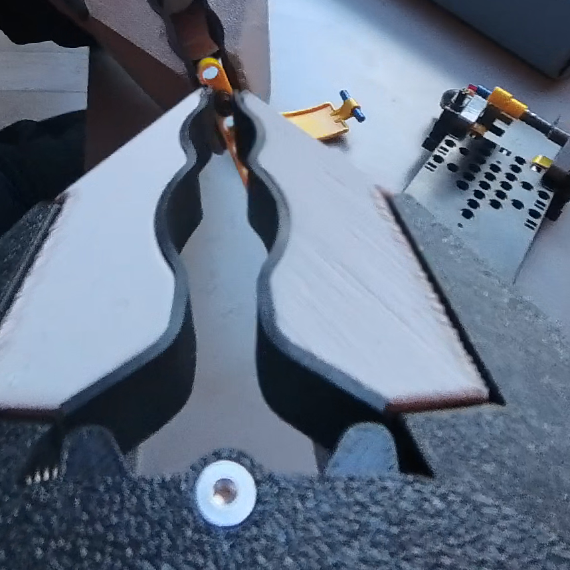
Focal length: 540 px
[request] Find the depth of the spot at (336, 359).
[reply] About 7.4cm
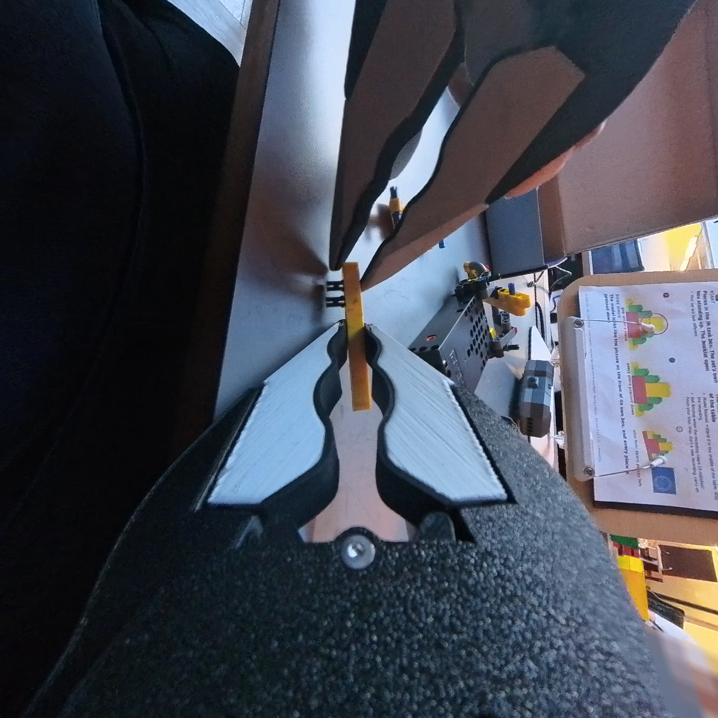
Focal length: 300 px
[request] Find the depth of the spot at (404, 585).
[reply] About 4.7cm
